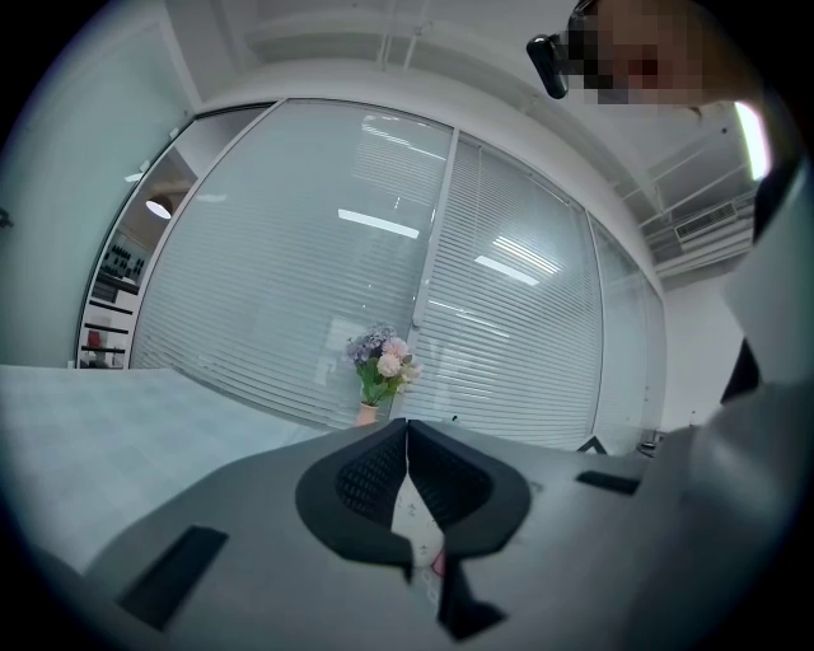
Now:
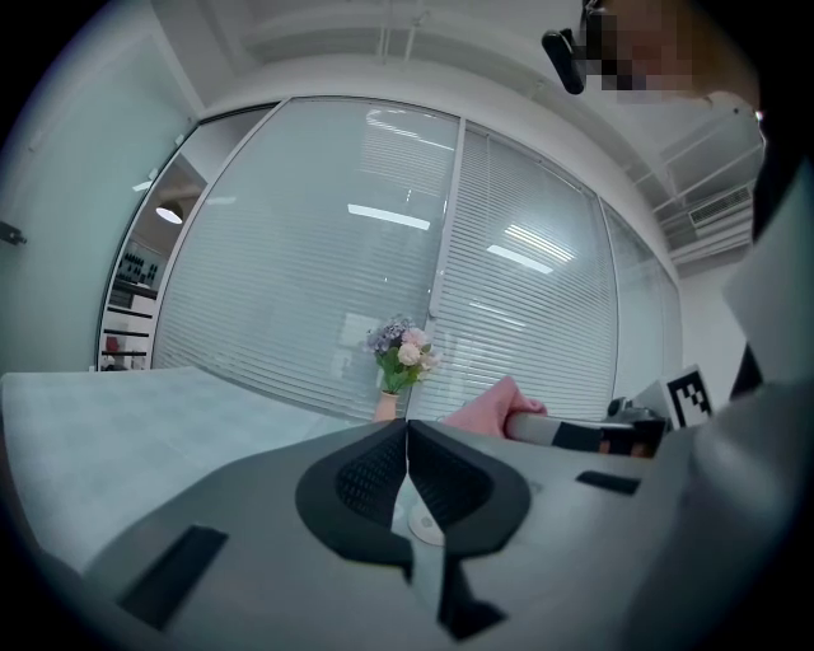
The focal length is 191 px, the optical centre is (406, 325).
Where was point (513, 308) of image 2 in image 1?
[498, 319]
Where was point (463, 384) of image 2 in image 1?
[448, 396]
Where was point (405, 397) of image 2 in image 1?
[385, 408]
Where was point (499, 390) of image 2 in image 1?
moved
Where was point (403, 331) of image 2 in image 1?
[384, 341]
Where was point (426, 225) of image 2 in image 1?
[414, 233]
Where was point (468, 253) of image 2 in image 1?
[455, 263]
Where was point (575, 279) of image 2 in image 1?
[561, 291]
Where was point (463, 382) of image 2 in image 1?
[448, 393]
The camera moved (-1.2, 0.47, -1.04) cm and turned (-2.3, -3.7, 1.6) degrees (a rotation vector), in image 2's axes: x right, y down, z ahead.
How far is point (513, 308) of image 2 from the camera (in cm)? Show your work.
In image 1: (498, 319)
Lens distortion: small
Corrected for the turn = (498, 319) rotated by (2.3, 3.7, -1.6) degrees = (514, 308)
Disparity in x = 514 - 513 = 1 px, too small to triangulate
Estimated depth ≈ 68.5 cm
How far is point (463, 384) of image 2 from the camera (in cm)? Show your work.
In image 1: (448, 396)
Lens distortion: small
Corrected for the turn = (448, 396) rotated by (2.3, 3.7, -1.6) degrees = (462, 387)
Disparity in y = 387 - 384 = 3 px, too small to triangulate
Estimated depth ≈ 62.5 cm
